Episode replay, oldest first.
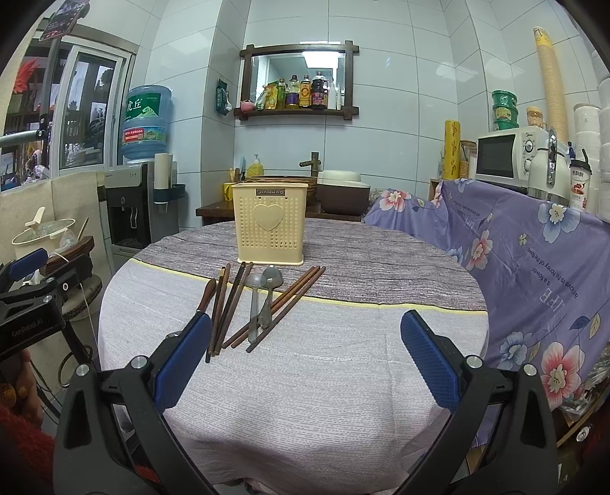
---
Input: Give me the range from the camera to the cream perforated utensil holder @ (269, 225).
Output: About 431 mm.
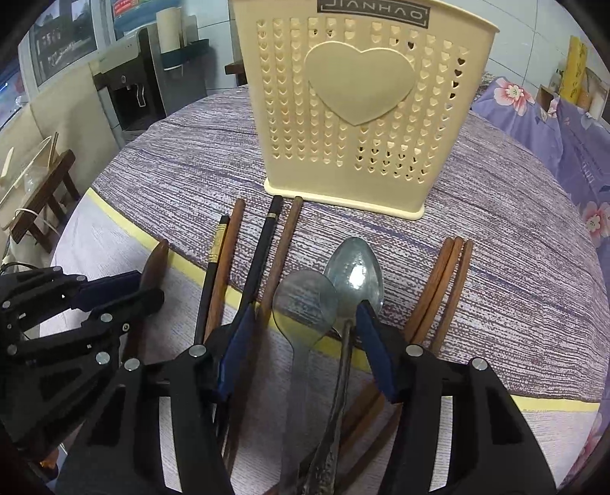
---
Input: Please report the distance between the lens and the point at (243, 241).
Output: About 159 mm.
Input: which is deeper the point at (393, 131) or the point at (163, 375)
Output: The point at (393, 131).
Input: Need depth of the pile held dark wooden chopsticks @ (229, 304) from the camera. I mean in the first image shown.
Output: About 309 mm.
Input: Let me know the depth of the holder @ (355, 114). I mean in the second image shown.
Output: About 114 mm.
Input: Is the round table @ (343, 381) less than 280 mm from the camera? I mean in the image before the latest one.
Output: Yes.
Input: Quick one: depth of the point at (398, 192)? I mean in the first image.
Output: About 944 mm.
